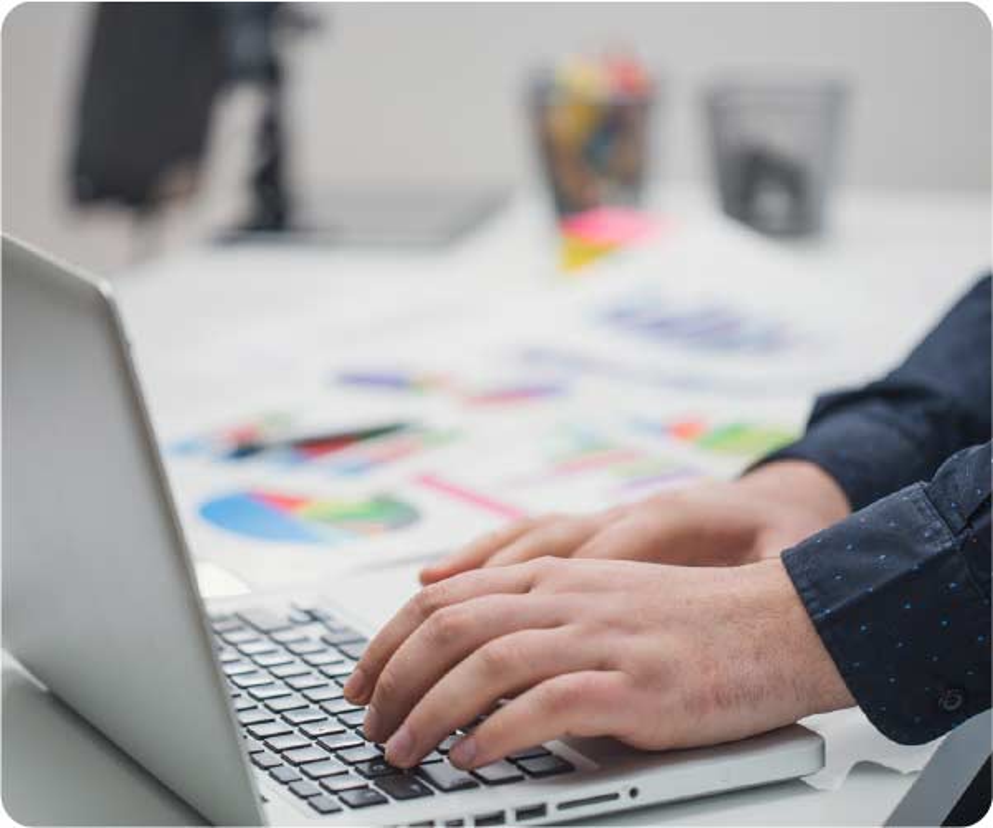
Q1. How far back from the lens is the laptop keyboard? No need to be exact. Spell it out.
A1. ninety-one centimetres

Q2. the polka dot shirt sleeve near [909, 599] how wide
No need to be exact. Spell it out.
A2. ten centimetres

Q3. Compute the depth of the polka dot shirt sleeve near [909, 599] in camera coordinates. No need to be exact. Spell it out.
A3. ninety-two centimetres

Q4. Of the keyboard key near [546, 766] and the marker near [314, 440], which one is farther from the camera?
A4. the marker

